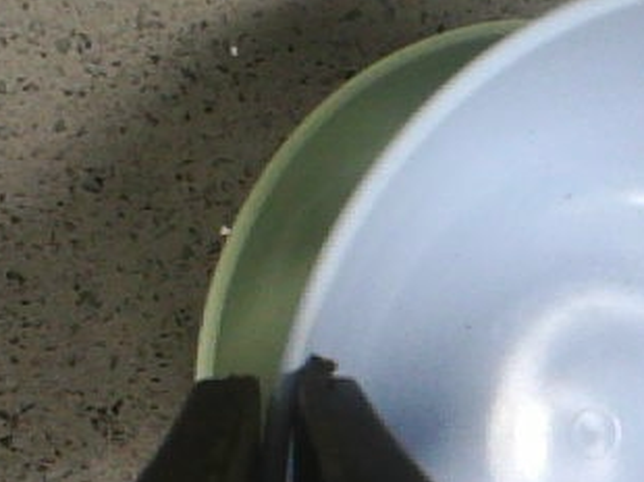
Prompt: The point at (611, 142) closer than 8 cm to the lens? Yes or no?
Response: no

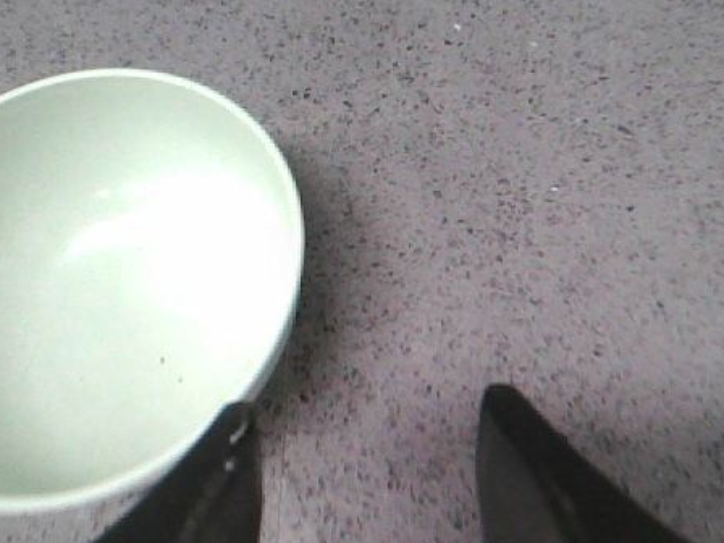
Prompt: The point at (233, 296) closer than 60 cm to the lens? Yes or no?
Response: yes

